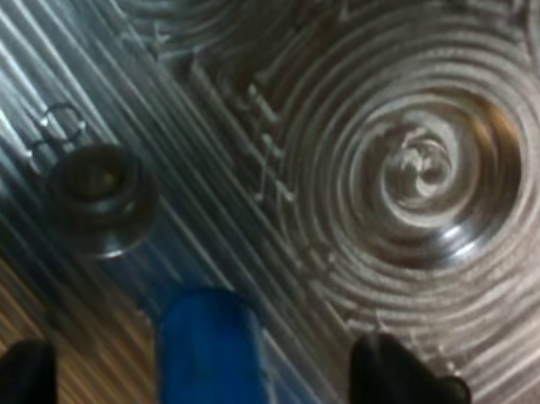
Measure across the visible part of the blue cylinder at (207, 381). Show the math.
Real size ≈ 1.6 cm
Edge pixels: (157, 383), (263, 379)
Apparent size = √((263 − 157)² + (383 − 379)²) = 106 px
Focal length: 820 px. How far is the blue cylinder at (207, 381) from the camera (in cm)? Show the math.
Distance = focal length × real size / apparent size = 820 × 1.6 / 106 = 12.4 cm
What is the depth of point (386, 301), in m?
0.142
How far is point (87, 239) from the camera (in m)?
0.132
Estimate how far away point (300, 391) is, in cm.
14.4
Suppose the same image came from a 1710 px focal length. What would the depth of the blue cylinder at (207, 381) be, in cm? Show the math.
Distance = focal length × real size / apparent size = 1710 × 1.6 / 106 = 25.8 cm
